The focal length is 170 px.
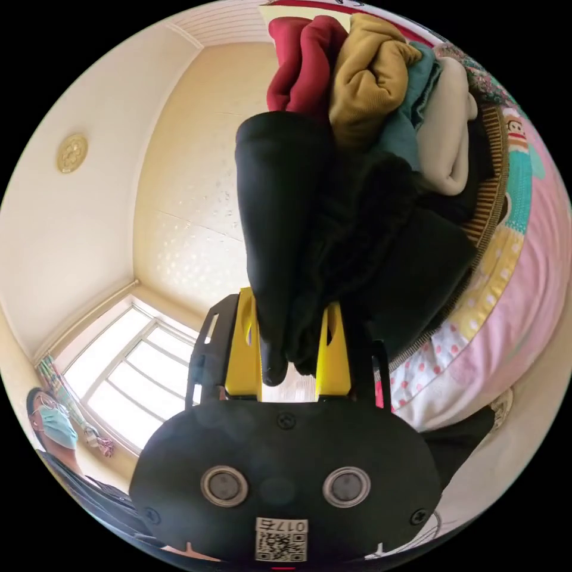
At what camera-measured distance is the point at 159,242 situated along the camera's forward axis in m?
1.835

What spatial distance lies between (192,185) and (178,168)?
30.1cm

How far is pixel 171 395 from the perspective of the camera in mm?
1493

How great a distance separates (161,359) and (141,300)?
3.404 feet

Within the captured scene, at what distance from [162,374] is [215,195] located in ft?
7.348

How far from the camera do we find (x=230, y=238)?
172.4cm

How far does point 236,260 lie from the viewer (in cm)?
185.3

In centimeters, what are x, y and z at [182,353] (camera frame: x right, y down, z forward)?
(-148.1, 86.3, 202.3)

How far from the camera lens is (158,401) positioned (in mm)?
1354

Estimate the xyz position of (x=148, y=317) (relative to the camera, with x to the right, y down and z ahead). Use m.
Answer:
(-2.235, 0.413, 2.134)

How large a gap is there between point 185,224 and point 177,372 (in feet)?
6.093

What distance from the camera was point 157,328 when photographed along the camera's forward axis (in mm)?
2122

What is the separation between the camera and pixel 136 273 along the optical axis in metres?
2.128

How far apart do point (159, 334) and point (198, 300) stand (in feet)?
2.782

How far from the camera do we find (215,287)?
2089mm

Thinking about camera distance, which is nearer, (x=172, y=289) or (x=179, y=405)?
(x=179, y=405)

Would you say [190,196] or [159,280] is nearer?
[190,196]

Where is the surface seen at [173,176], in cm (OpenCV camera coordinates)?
(-131.7, -134.3, 138.9)

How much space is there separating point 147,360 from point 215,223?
1.984m

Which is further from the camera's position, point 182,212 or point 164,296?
point 164,296

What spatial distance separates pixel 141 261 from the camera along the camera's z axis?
2.004 metres
